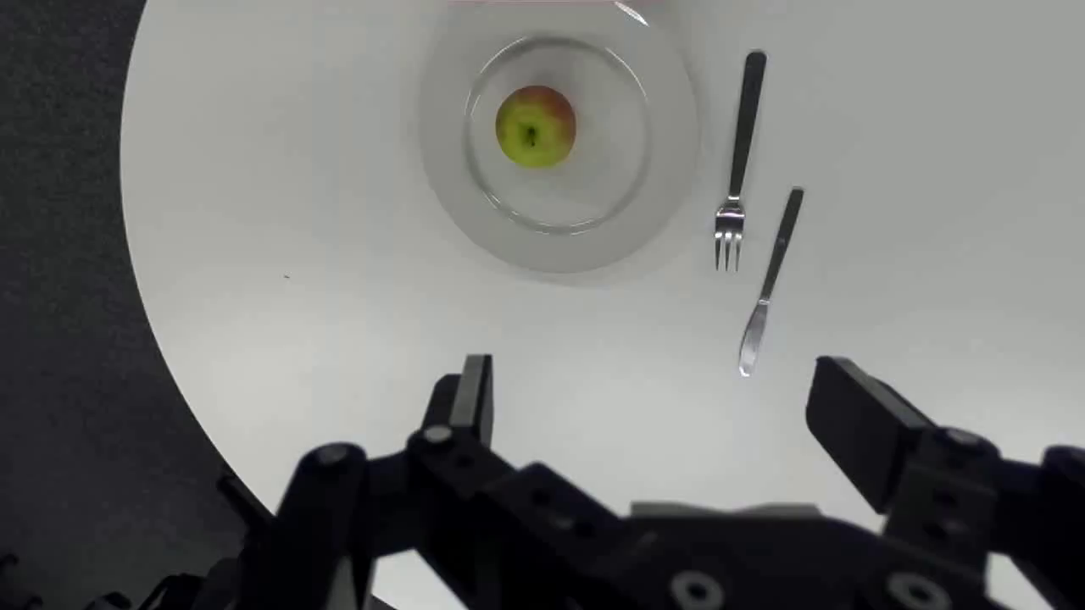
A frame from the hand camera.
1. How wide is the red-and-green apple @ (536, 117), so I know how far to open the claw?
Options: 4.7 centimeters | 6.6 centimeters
6.6 centimeters
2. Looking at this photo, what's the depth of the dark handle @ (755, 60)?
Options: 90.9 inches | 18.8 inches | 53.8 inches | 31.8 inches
18.8 inches
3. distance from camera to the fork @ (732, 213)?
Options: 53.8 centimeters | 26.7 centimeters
53.8 centimeters
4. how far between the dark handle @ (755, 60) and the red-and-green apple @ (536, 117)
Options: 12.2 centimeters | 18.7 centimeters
18.7 centimeters
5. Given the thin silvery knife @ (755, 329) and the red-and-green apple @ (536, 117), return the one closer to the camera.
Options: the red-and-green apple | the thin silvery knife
the red-and-green apple
